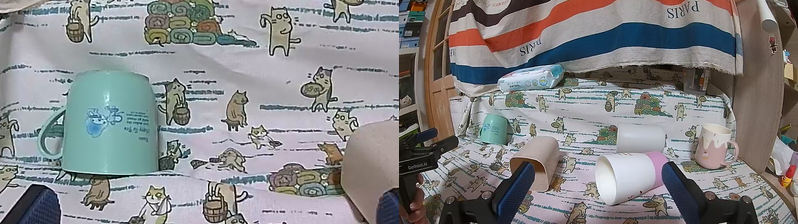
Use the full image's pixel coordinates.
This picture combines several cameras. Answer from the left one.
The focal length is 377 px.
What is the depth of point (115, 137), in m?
0.301
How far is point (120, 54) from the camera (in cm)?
36.2
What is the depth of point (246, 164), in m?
0.330
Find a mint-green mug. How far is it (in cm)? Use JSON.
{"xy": [107, 127], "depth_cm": 30.1}
